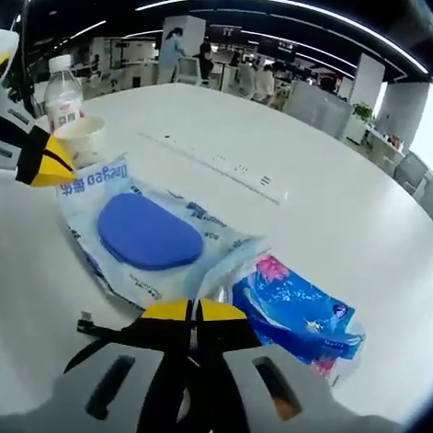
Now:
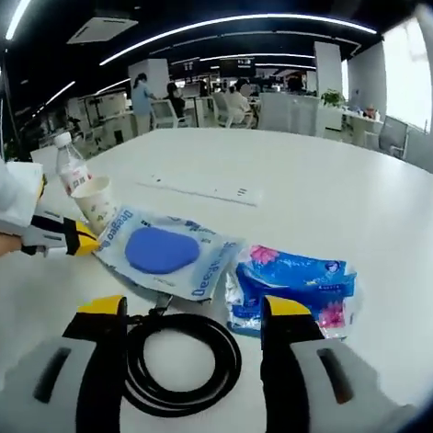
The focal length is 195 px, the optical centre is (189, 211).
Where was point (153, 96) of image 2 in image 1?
[182, 52]
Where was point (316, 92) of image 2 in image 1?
[347, 99]
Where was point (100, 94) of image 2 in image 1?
[129, 38]
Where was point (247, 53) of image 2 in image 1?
[291, 40]
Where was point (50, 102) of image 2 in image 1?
[75, 37]
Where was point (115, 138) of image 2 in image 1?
[132, 83]
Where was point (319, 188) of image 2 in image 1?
[345, 203]
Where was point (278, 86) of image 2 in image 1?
[310, 80]
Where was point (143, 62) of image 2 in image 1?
[182, 18]
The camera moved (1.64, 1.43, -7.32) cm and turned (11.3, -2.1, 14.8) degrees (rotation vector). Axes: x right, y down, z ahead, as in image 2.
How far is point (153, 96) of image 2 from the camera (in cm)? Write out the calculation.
Match in image 1: (182, 52)
Lens distortion: too large to triangulate
Estimated depth ≈ 310.0 cm
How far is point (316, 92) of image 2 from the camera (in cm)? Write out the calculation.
Match in image 1: (347, 99)
Lens distortion: too large to triangulate
Estimated depth ≈ 374.8 cm
